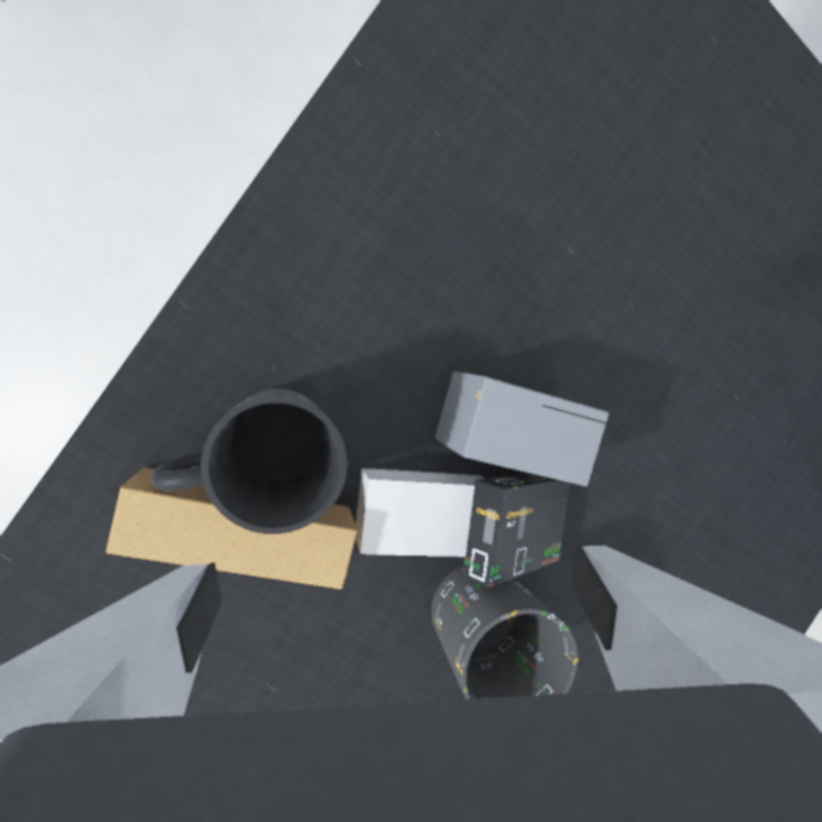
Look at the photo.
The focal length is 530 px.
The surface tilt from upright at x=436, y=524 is 90 deg.
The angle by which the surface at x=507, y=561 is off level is 32 deg.
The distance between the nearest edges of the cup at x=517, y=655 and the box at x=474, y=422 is 8 cm.
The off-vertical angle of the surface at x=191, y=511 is 90 deg.
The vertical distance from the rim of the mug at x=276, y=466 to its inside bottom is 8 cm.
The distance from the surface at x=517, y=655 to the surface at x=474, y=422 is 18 cm.
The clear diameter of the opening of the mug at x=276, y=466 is 6 cm.
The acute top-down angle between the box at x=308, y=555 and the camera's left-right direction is 15 deg.
